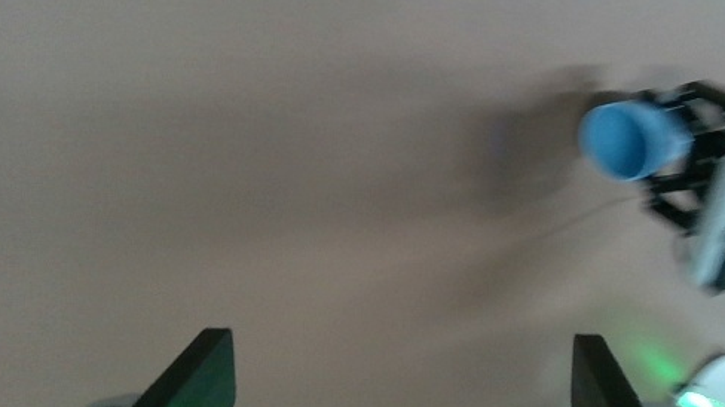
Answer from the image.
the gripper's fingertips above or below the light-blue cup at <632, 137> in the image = below
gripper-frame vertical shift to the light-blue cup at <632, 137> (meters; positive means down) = -0.04
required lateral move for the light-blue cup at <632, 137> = right
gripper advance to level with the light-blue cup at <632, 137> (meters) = 0.35
